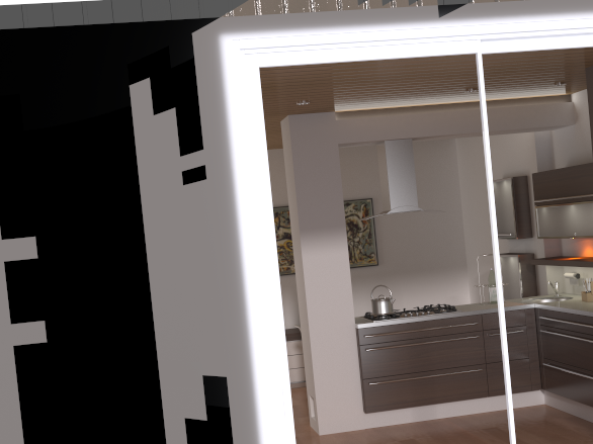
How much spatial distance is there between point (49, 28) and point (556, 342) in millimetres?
5152

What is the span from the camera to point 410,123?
25.3ft

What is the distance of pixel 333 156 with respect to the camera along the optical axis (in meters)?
7.58

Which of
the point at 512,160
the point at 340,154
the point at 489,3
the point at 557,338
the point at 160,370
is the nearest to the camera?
the point at 160,370

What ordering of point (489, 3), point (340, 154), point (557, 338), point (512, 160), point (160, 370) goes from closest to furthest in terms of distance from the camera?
point (160, 370), point (489, 3), point (557, 338), point (512, 160), point (340, 154)

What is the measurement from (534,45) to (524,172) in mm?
4571

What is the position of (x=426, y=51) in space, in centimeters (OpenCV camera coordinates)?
(60, -78, 416)

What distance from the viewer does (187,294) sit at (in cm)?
390

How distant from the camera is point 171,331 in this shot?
3886 millimetres

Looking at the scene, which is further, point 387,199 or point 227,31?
point 387,199

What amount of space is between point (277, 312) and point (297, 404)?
515 centimetres

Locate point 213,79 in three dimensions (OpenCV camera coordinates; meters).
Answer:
(-0.36, -0.62, 3.95)

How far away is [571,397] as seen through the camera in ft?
23.8

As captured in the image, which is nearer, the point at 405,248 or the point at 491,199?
the point at 491,199

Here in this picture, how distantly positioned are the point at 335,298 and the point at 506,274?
225 centimetres

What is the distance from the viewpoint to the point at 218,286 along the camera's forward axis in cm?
393

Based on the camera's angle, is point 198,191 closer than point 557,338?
Yes

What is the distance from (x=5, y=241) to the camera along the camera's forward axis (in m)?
3.77

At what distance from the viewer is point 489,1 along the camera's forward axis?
418 centimetres

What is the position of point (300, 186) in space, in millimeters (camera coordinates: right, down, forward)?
(30, -294, 7517)

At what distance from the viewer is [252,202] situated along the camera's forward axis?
3.97 meters

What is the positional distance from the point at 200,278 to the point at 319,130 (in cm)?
383

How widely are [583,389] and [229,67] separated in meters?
4.47
